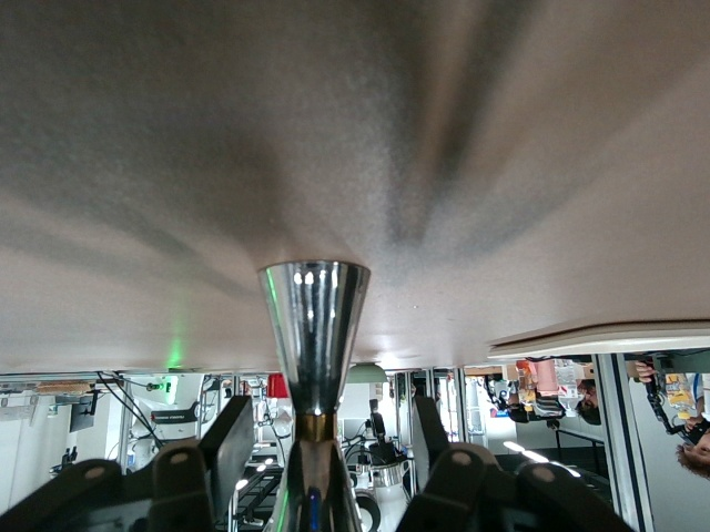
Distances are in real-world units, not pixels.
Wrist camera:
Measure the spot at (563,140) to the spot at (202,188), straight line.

6.7 cm

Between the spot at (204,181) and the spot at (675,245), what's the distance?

14.1 cm

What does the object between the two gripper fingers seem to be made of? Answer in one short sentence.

It seems to be made of polished metal.

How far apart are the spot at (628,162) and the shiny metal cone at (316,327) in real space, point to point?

9.6 cm

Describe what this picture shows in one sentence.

An upside-down view shows a shiny double-ended jigger between two dark gripper fingers by a beige surface, with a busy workspace in the background.

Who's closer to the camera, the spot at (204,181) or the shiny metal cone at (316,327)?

the spot at (204,181)

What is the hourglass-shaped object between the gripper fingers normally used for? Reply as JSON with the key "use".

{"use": "measuring liquids for drinks"}

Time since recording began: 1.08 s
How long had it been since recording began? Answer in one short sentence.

It had been 1.08 s since recording began.

